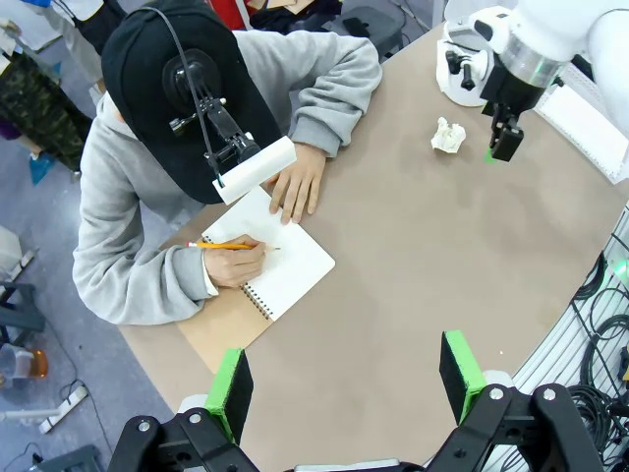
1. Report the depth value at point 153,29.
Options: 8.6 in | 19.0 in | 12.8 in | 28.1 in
12.8 in
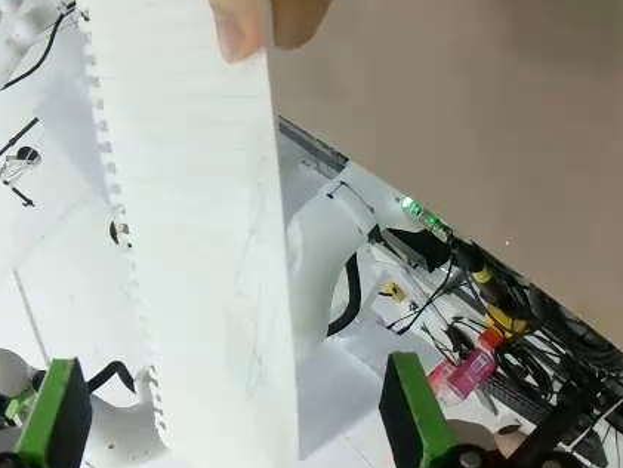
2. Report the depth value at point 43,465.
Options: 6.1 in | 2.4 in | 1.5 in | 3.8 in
3.8 in
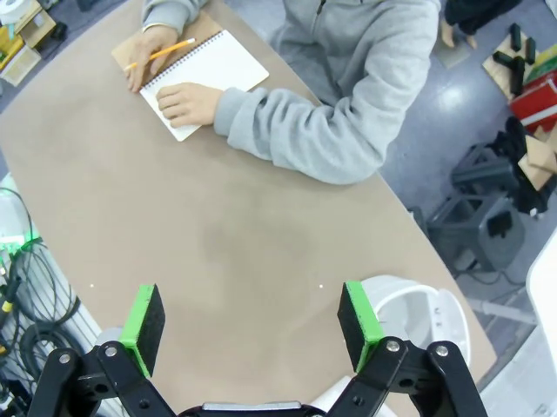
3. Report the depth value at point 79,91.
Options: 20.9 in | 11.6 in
20.9 in
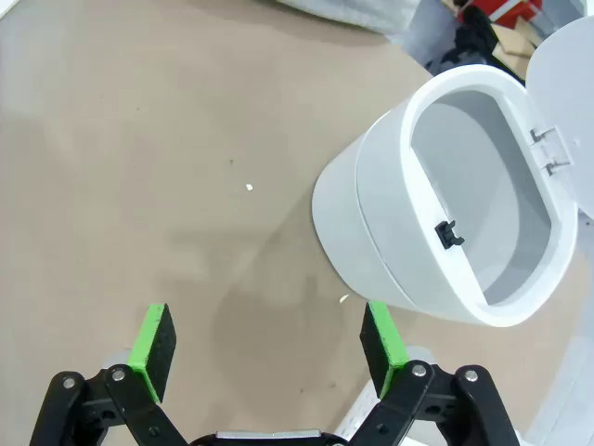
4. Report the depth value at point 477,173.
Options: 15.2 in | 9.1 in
9.1 in
